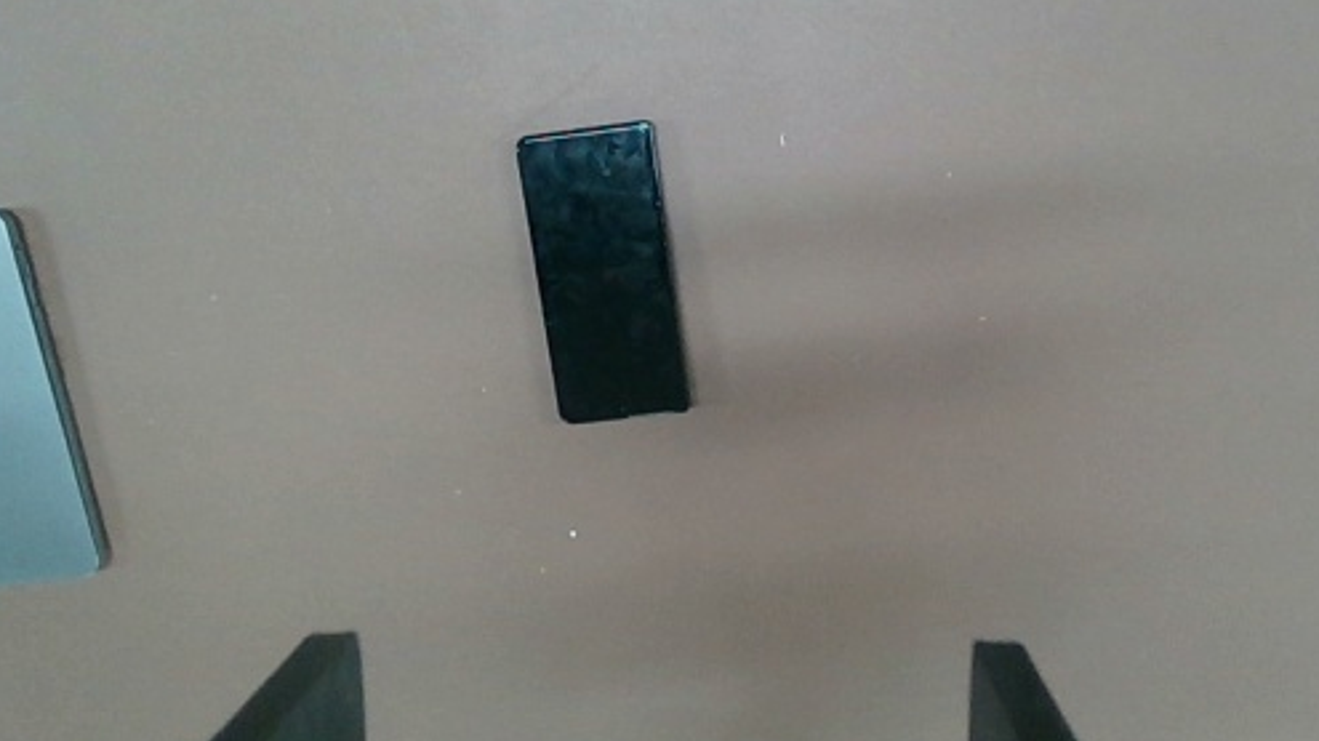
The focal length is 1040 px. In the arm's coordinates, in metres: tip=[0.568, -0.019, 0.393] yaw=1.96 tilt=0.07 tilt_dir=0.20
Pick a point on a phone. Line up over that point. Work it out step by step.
Phone: at (592, 179)
Spot straight below the gripper: (727, 261)
Offset right in the picture ≈ -0.070 m
Offset up in the picture ≈ 0.045 m
Picture right, in the arm's axes = (cos(yaw), sin(yaw)) = (cos(1.96), sin(1.96)) = (-0.379, 0.925)
Picture up, in the arm's axes = (-sin(yaw), cos(yaw)) = (-0.925, -0.379)
Move = offset right × picture right + offset up × picture up = -0.070 × (-0.379, 0.925) + 0.045 × (-0.925, -0.379) = (-0.015, -0.082) m
New position = tip + move = (0.568, -0.019) + (-0.015, -0.082) = (0.553, -0.101) m
Length of the move = √((-0.015)² + (-0.082)²) = 0.083 m
Lined up before moving (within 0.02 m)? 0.083 ≥ 0.02, so no
